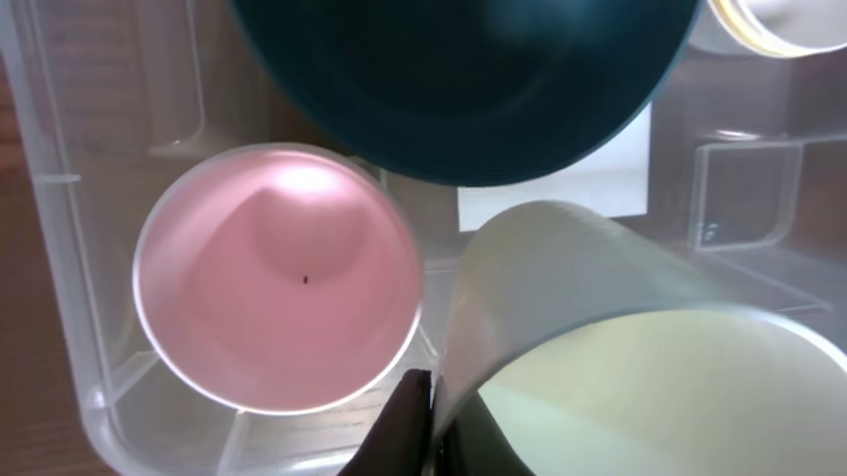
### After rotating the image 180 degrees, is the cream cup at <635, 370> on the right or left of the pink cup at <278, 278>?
Left

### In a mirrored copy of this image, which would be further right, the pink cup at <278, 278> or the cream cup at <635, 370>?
The pink cup

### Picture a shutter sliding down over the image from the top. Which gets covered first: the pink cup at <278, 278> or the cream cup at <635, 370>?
The pink cup

